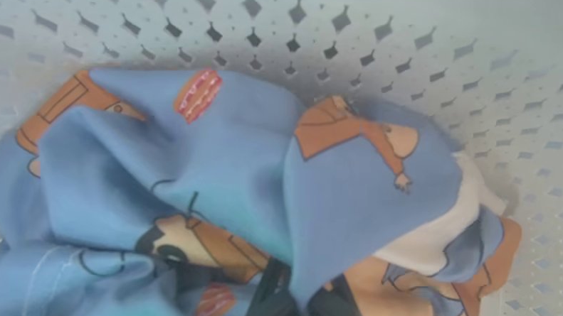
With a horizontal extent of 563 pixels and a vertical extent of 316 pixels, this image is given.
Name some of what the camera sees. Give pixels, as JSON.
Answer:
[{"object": "clothes", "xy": [199, 168]}]

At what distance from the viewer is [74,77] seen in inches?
4.45

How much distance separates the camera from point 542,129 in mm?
97

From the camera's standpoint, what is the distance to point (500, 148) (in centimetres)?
11.4

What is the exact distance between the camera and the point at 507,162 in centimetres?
11.9

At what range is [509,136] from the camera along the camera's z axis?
0.108 meters

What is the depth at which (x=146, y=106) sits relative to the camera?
109 millimetres

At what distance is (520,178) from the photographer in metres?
0.122
